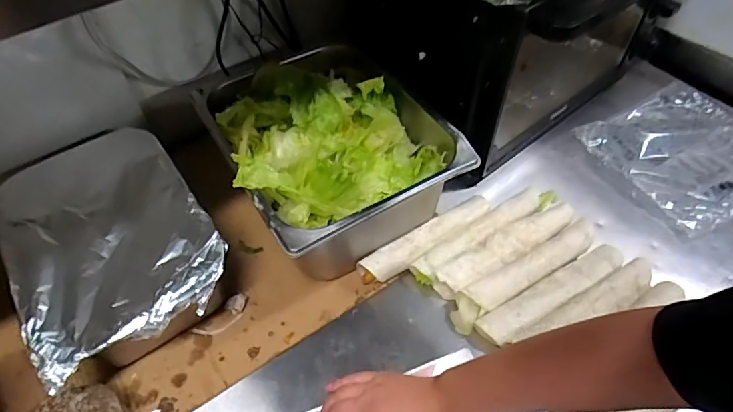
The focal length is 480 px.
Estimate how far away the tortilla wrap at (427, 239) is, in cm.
65.7
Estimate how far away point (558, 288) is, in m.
0.595
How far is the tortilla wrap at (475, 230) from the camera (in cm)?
67.1
